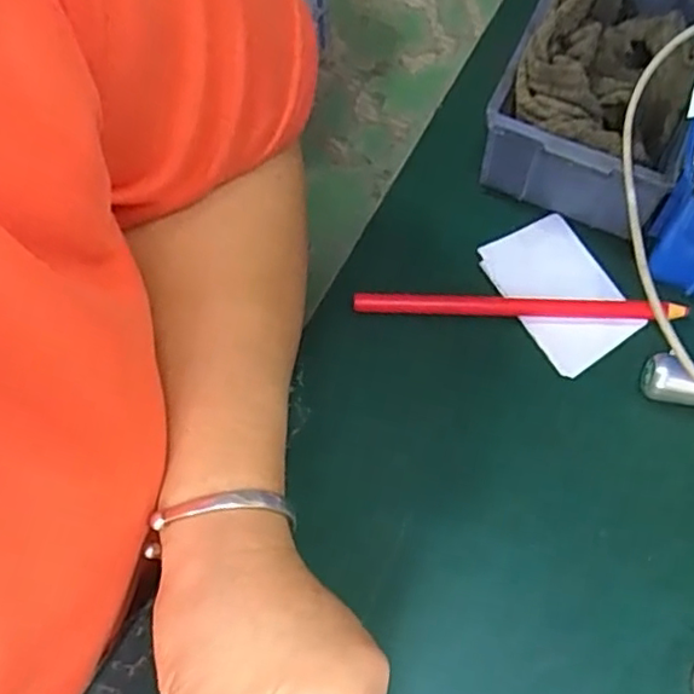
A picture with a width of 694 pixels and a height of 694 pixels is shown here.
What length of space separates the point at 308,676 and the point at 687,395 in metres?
0.228

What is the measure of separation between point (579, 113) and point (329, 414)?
0.597 feet

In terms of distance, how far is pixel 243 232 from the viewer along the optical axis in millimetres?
276

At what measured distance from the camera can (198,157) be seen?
0.809ft

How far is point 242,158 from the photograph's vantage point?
268mm

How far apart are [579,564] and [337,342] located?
16.0 cm

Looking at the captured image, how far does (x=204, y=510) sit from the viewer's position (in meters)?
0.224

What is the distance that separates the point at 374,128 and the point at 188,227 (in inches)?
48.69

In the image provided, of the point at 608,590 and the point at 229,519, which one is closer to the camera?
the point at 229,519

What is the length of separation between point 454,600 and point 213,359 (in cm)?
14.9

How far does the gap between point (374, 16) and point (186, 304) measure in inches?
59.53

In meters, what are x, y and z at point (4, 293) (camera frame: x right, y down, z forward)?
(-0.075, -0.010, 0.165)

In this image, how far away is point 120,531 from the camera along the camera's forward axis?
219 millimetres

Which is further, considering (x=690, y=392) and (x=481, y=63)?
(x=481, y=63)

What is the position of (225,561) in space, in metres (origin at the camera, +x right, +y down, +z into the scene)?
(-0.037, 0.067, 0.209)

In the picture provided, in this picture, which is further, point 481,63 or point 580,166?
point 481,63

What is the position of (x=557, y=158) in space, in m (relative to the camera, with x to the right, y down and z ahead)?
(0.102, -0.087, 0.339)

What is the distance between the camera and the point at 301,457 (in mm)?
324

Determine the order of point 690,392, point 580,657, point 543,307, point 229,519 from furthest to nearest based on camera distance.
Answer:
point 543,307 → point 690,392 → point 580,657 → point 229,519

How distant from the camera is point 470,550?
0.978 ft

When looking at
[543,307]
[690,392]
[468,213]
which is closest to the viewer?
[690,392]

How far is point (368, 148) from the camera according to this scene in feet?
4.633

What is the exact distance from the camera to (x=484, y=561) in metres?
0.296
